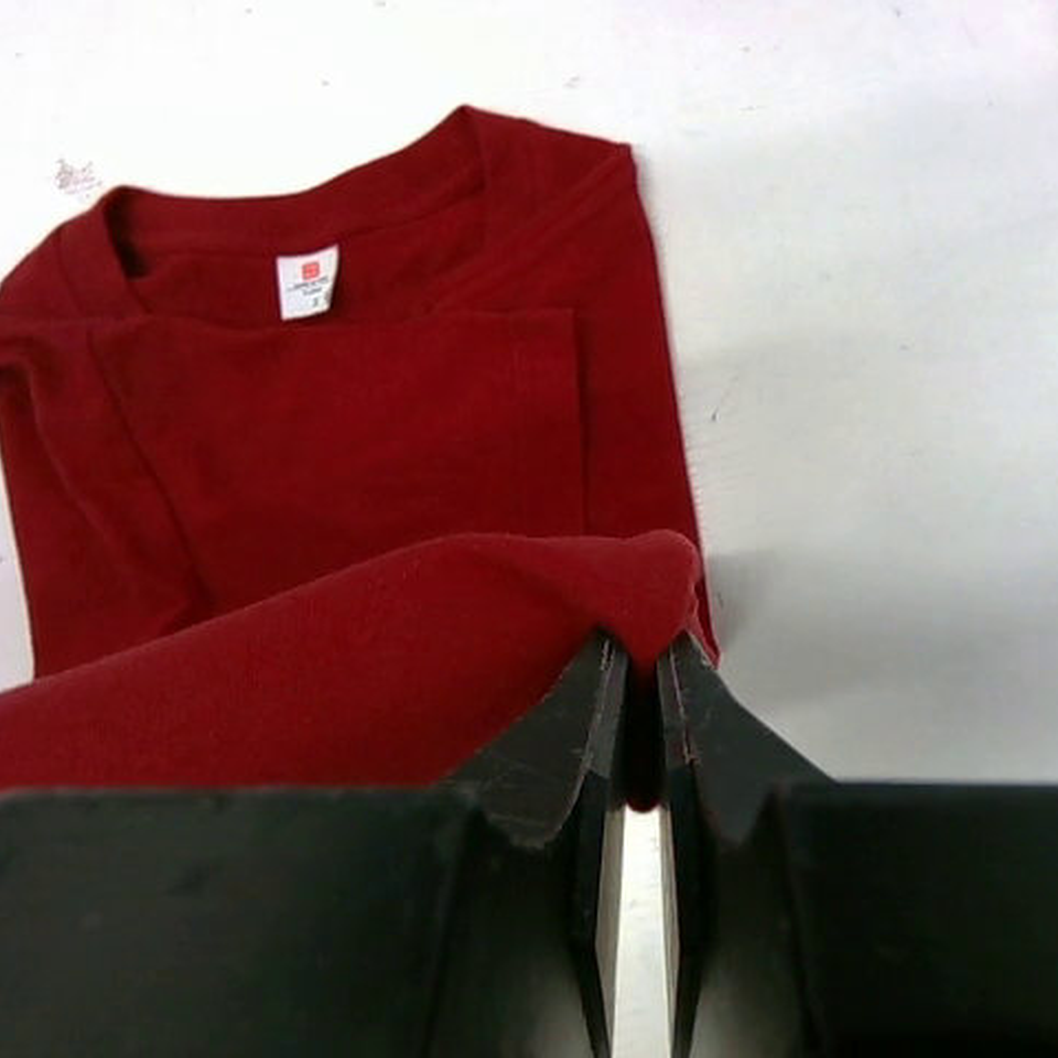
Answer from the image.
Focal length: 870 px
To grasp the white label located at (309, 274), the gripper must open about 2.1 centimetres.
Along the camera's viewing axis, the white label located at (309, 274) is 32.5 centimetres out.
